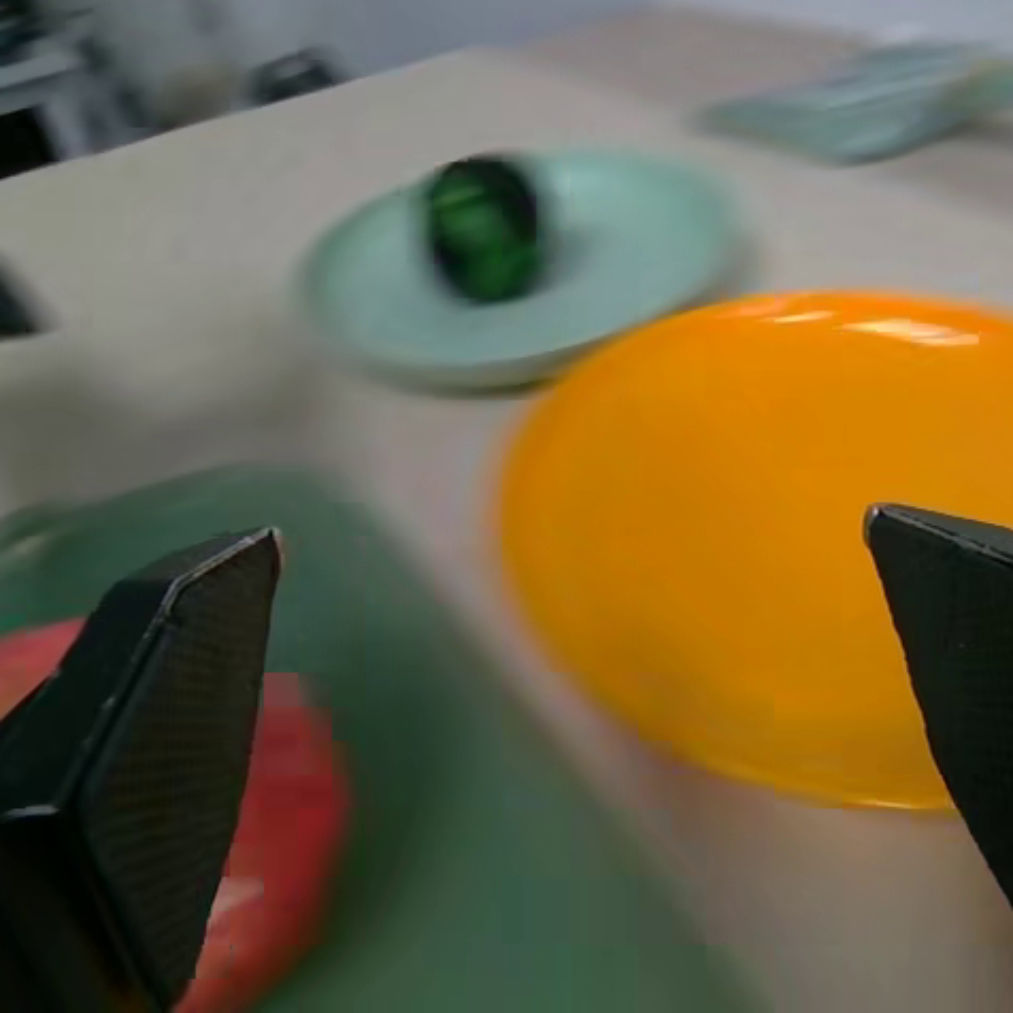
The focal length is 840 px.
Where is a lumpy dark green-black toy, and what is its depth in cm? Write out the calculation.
Position in the image: (486, 224)
Opposite edges: (477, 158), (493, 300)
Span in pixels = sqrt((493 - 477)^2 + (300 - 158)^2) = 143 px
Physical span: about 5.9 cm
Depth = focal length * physical span / span in pixels = 840 * 5.9 / 143 = 34.7 cm
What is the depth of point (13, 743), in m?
0.060
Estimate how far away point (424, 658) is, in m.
0.231
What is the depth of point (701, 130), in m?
0.484
